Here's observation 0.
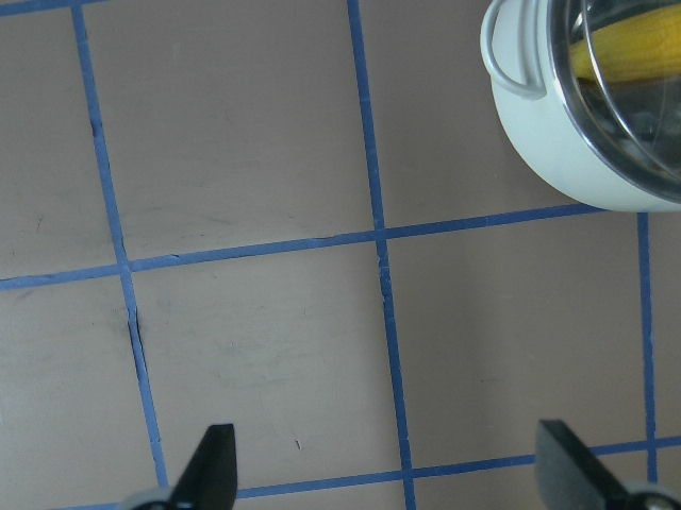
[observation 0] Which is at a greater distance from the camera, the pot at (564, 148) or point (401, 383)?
Of the pot at (564, 148) and point (401, 383), the more distant from the viewpoint is point (401, 383).
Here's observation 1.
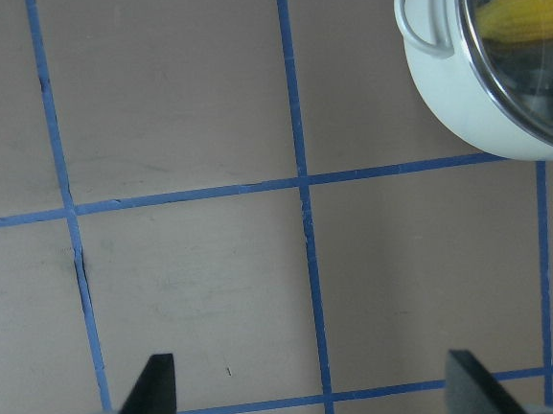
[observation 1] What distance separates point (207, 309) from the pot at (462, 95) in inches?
Straight-line distance, point (207, 309) to the pot at (462, 95): 12.5 inches.
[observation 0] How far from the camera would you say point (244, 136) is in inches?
Along the camera's viewing axis, point (244, 136) is 17.4 inches out.
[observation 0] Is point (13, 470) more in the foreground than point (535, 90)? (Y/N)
N
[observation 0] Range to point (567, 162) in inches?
In camera coordinates, point (567, 162) has a depth of 13.7 inches.
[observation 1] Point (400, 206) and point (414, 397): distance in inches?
The distance of point (400, 206) from point (414, 397) is about 8.3 inches.
